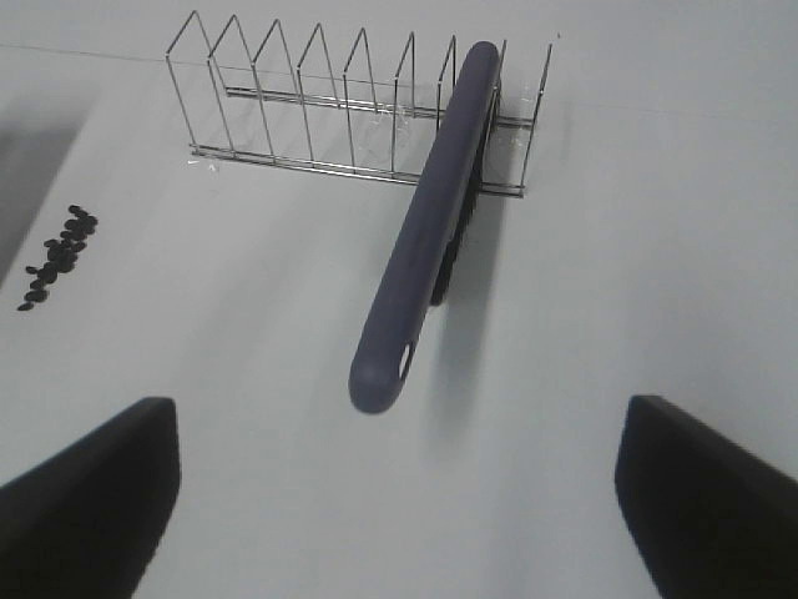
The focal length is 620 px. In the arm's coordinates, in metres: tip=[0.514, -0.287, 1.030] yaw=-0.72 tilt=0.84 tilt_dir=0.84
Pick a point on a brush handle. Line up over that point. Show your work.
Brush handle: pixel (430, 238)
Spot straight below the gripper: (381, 549)
Offset right in the image ~ 0.027 m
Offset up in the image ~ 0.162 m
Image right, in the arm's axes = (cos(yaw), sin(yaw)) = (cos(-0.72), sin(-0.72)) = (0.752, -0.659)
Image up, in the arm's axes = (-sin(yaw), cos(yaw)) = (0.659, 0.752)
Move = offset right * image right + offset up * image up = 0.027 * (0.752, -0.659) + 0.162 * (0.659, 0.752) = (0.127, 0.104) m
New position = tip + move = (0.514, -0.287) + (0.127, 0.104) = (0.641, -0.183) m
Distance to move = sqrt(0.127**2 + 0.104**2) = 0.164 m
Already lined up (within 0.02 m)? 0.164 >= 0.02, so no
